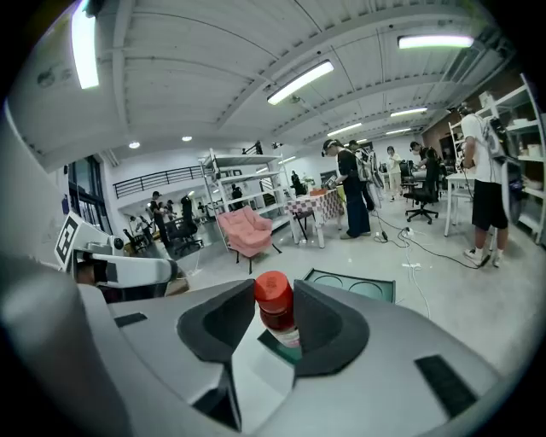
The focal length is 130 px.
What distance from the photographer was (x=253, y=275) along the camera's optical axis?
66.86 inches

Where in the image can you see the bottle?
[279,317]

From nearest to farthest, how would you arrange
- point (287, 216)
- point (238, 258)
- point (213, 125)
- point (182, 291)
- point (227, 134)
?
point (182, 291)
point (238, 258)
point (213, 125)
point (227, 134)
point (287, 216)

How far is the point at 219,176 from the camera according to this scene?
2.118 metres

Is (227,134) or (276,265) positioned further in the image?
(227,134)

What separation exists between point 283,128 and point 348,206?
3.339 meters

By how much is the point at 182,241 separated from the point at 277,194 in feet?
9.478

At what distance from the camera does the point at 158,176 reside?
5486 millimetres

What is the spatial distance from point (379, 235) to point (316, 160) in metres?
4.165

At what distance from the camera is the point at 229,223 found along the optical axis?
82.40 inches

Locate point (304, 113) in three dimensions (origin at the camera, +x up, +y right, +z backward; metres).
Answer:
(2.939, 0.842, -3.052)

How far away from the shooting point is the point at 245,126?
320.0 cm

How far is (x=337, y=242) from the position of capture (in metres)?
1.927

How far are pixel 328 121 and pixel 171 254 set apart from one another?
19.726 ft

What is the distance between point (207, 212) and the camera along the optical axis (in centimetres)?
734.2

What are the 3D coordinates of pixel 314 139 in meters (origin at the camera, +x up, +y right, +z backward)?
(3.132, 1.627, -4.700)

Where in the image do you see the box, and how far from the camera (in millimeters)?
[353,287], 282 millimeters

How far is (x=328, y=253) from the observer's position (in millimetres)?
1711

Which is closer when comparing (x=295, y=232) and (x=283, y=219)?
(x=295, y=232)
